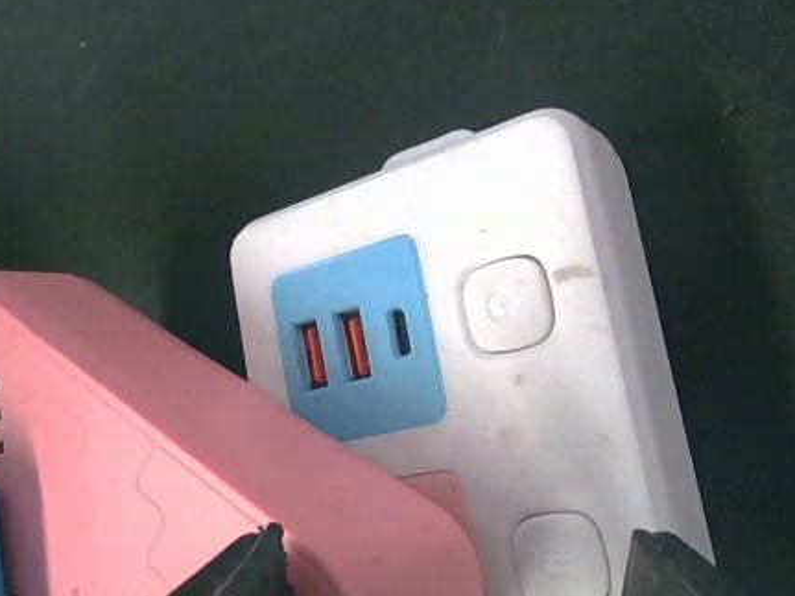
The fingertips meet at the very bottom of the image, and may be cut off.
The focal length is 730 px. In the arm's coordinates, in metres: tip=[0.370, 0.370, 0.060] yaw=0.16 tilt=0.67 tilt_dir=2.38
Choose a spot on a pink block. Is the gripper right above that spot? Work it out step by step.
Pink block: at (128, 454)
Going straight down, the gripper lands at: (523, 531)
Error right in the image ≈ -0.060 m
Error up in the image ≈ 0.013 m
Image right, in the arm's axes = (cos(yaw), sin(yaw)) = (cos(0.16), sin(0.16)) = (0.987, 0.159)
Image up, in the arm's axes = (-sin(yaw), cos(yaw)) = (-0.159, 0.987)
Move = error right × image right + error up × image up = -0.060 × (0.987, 0.159) + 0.013 × (-0.159, 0.987) = (-0.061, 0.003) m
Target = tip + move = (0.370, 0.370) + (-0.061, 0.003) = (0.309, 0.373) m
Length of the move = √((-0.061)² + 0.003²) = 0.061 m
Lined up (within 0.02 m)? 0.061 ≥ 0.02, so no
